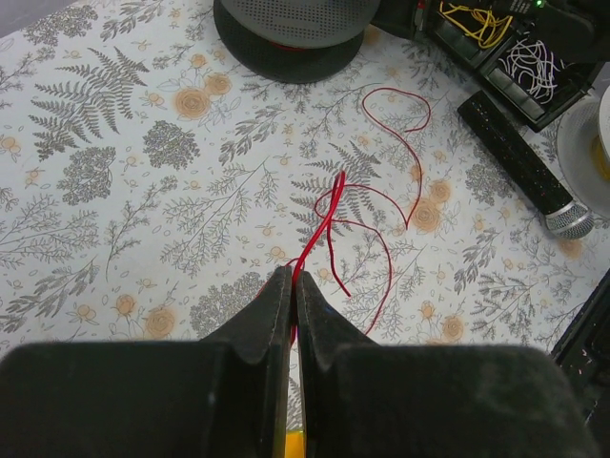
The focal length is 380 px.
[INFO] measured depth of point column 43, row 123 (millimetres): 397
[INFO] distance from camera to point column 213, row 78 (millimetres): 450
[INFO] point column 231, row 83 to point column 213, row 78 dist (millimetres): 22
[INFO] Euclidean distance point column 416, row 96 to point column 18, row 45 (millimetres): 482
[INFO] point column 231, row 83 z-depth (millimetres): 454
